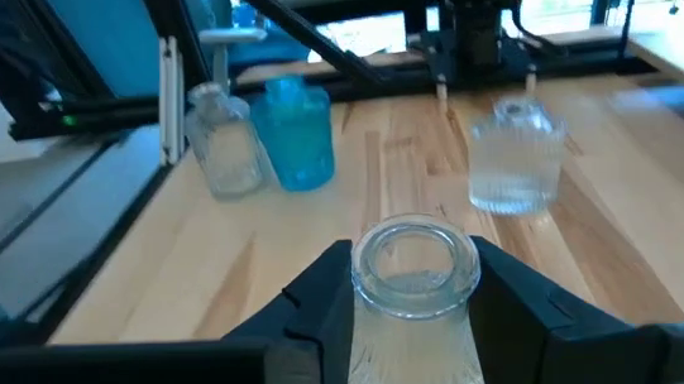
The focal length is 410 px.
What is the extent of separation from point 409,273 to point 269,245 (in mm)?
253

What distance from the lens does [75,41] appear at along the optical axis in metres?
2.324

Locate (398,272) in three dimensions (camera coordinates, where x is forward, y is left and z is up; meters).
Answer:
(0.092, -0.013, -0.018)

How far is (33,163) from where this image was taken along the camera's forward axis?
7.421ft

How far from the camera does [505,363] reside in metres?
0.075

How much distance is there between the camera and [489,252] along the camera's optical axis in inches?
3.61

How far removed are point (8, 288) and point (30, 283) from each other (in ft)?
0.064

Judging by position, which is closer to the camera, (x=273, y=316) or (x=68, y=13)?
(x=273, y=316)

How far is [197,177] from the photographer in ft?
1.448

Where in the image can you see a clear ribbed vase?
(415, 301)

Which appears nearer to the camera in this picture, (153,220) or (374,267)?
(374,267)

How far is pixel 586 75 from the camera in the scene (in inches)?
19.06

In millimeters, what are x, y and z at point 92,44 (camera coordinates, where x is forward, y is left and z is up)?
(2410, 1418, 842)

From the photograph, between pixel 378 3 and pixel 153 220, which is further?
pixel 378 3

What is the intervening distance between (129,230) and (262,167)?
131 mm

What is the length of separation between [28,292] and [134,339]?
0.130 m

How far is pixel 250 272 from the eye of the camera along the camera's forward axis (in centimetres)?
31.3

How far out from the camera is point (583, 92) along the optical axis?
451 millimetres
